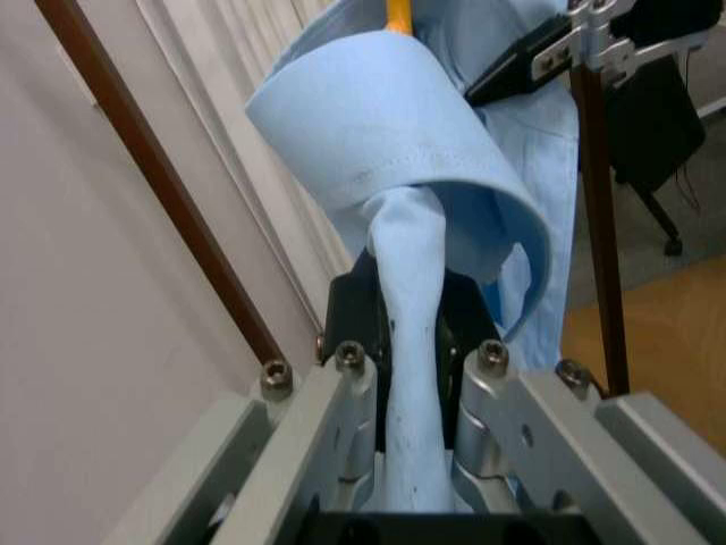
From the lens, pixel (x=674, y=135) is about 44.4 inches away.
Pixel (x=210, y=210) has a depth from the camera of 36.3 inches.
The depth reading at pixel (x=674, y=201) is 58.8 inches.
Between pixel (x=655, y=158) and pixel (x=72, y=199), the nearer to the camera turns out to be pixel (x=72, y=199).
